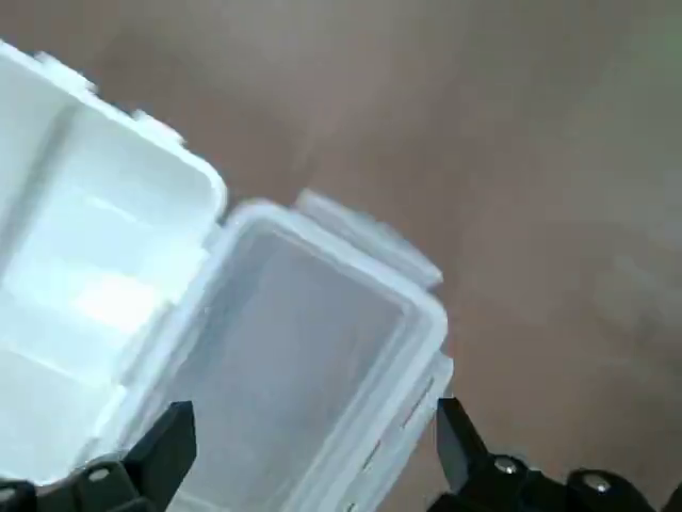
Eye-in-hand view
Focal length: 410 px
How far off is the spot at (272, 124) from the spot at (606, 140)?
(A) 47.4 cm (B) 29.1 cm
(B)
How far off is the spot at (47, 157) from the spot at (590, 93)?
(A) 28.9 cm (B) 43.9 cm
(B)
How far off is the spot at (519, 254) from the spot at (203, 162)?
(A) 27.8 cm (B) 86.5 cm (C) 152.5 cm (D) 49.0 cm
(A)
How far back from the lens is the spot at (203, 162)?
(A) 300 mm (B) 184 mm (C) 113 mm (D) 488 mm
(A)
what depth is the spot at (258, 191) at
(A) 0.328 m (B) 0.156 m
(A)
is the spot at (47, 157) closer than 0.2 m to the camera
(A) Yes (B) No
(B)
